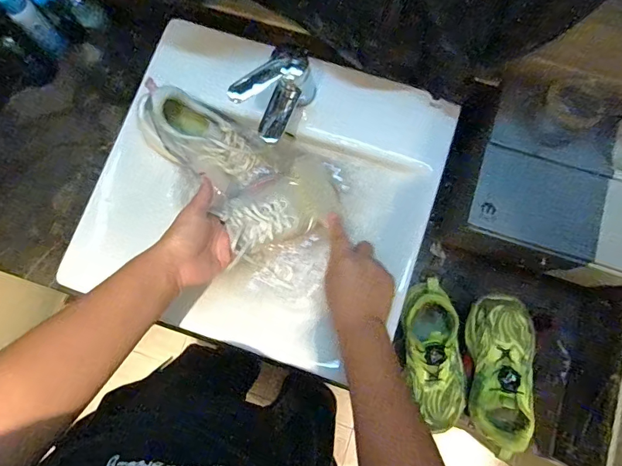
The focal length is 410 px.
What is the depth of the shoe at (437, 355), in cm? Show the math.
Opposite edges: (428, 277), (445, 431)
Physical size parallel to the image plane ~ 23.8 cm
Apparent size = sqrt((445 - 428)**2 + (431 - 277)**2) = 155 px
Depth = focal length * physical size / apparent size = 410 * 23.8 / 155 = 63.0 cm
